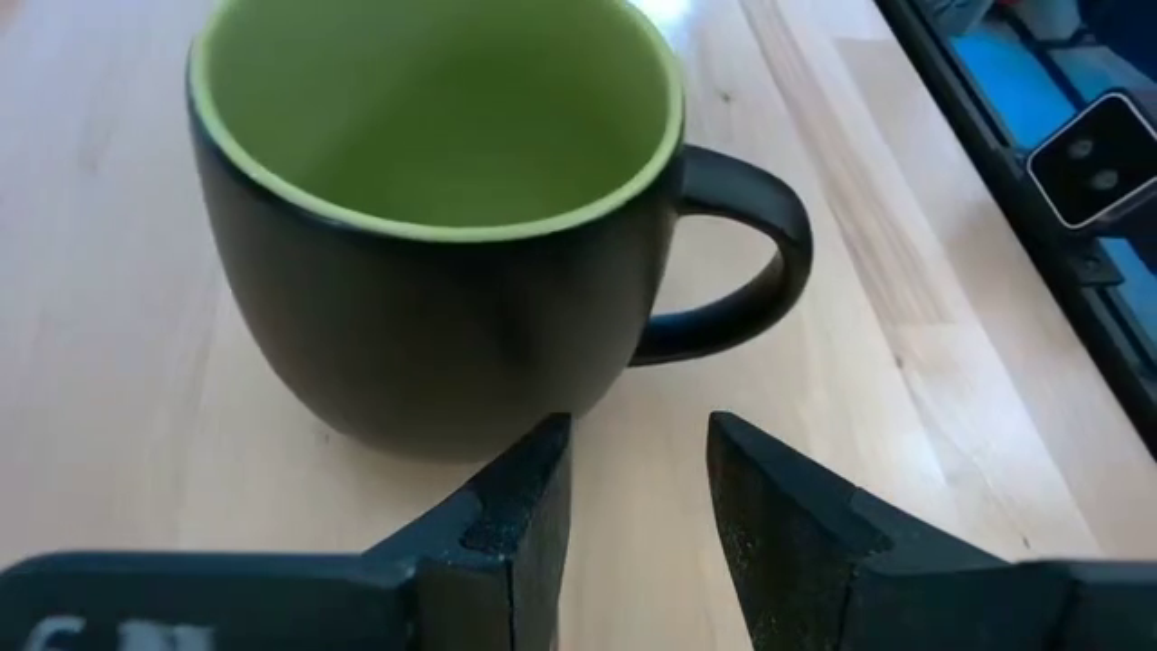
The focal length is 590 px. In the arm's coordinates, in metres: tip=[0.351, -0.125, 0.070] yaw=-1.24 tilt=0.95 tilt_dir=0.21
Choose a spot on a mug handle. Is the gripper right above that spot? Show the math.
Mug handle: pixel (733, 190)
Where the gripper would land: (578, 534)
Offset right in the image ≈ 0.017 m
Offset up in the image ≈ 0.046 m
Image right, in the arm's axes = (cos(yaw), sin(yaw)) = (cos(-1.24), sin(-1.24)) = (0.325, -0.946)
Image up, in the arm's axes = (-sin(yaw), cos(yaw)) = (0.946, 0.325)
Move = offset right × image right + offset up × image up = 0.017 × (0.325, -0.946) + 0.046 × (0.946, 0.325) = (0.049, -0.001) m
Target = tip + move = (0.351, -0.125) + (0.049, -0.001) = (0.400, -0.126) m
Distance to move = √(0.049² + (-0.001)²) = 0.049 m
Lined up (within 0.02 m)? 0.049 ≥ 0.02, so no
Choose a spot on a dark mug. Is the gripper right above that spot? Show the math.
Dark mug: pixel (452, 313)
Where the gripper would land: (578, 534)
Offset right in the image ≈ -0.036 m
Offset up in the image ≈ 0.010 m
Image right, in the arm's axes = (cos(yaw), sin(yaw)) = (cos(-1.24), sin(-1.24)) = (0.325, -0.946)
Image up, in the arm's axes = (-sin(yaw), cos(yaw)) = (0.946, 0.325)
Move = offset right × image right + offset up × image up = -0.036 × (0.325, -0.946) + 0.010 × (0.946, 0.325) = (-0.002, 0.037) m
Target = tip + move = (0.351, -0.125) + (-0.002, 0.037) = (0.349, -0.088) m
Distance to move = √((-0.002)² + 0.037²) = 0.037 m
Lined up (within 0.02 m)? 0.037 ≥ 0.02, so no
